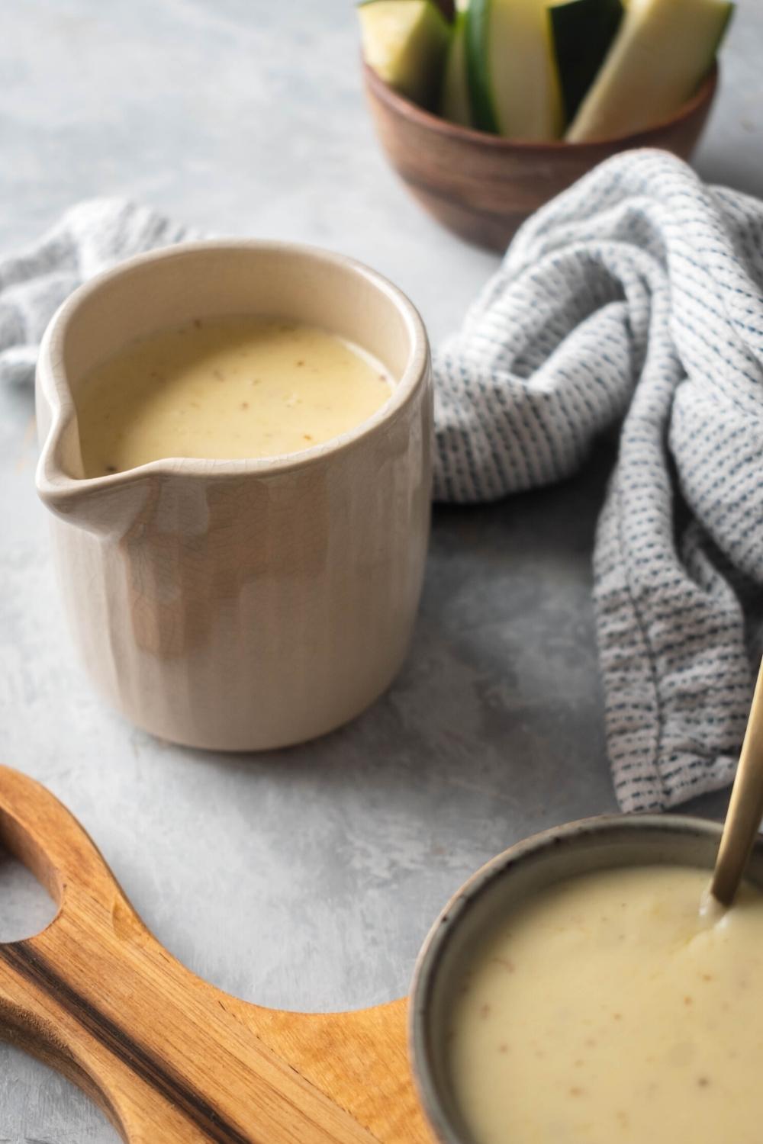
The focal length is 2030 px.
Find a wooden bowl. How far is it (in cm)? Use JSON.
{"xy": [503, 166], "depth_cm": 60.2}
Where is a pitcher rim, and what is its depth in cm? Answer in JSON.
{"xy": [190, 464], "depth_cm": 43.1}
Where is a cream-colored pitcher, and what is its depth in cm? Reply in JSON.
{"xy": [243, 533], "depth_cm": 44.3}
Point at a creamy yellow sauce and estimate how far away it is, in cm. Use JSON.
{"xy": [226, 393], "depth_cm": 49.1}
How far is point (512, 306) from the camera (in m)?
0.57
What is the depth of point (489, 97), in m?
0.61
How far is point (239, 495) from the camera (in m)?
0.43
